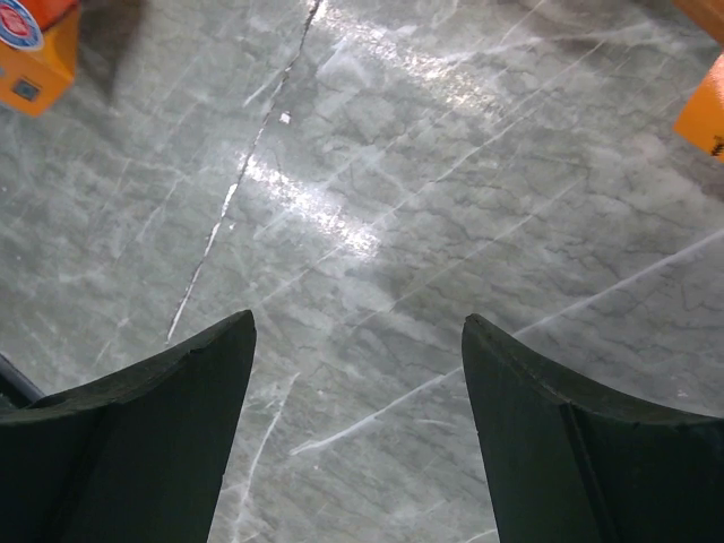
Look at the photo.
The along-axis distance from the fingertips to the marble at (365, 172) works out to 0.077m.
